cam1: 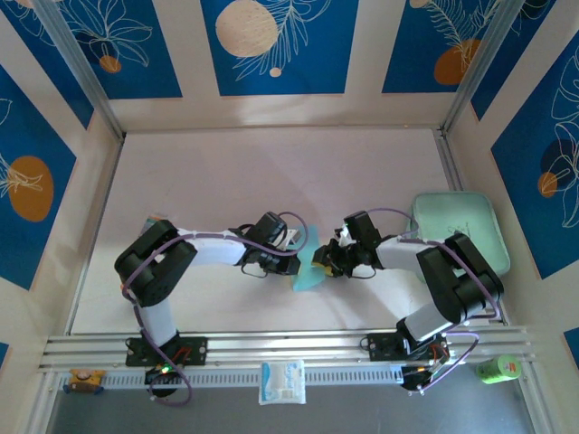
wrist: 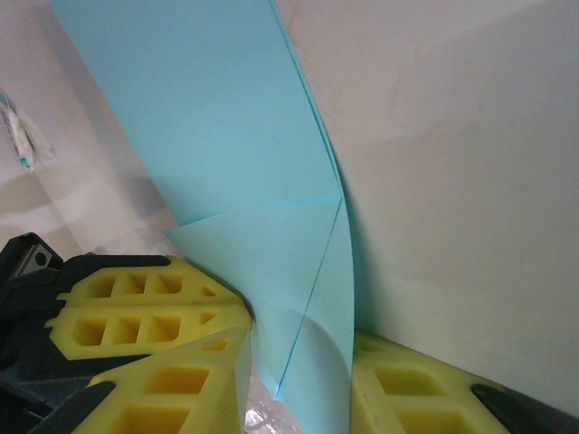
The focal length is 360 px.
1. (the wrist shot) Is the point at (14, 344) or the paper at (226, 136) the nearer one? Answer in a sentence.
The paper at (226, 136) is closer.
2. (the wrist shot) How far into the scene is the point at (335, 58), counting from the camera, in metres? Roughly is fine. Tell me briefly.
Roughly 0.05 m.
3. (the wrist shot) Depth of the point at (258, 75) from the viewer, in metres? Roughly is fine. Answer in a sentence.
It's roughly 0.07 m from the lens.
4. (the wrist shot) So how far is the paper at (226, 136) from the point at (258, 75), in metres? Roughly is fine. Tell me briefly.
Straight line: 0.02 m.
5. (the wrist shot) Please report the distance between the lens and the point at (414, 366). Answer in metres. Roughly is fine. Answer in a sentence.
I'd say 0.07 m.
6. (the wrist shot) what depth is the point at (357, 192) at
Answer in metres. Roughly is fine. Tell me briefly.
Roughly 0.06 m from the viewpoint.
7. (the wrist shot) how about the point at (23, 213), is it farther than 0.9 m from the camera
nope
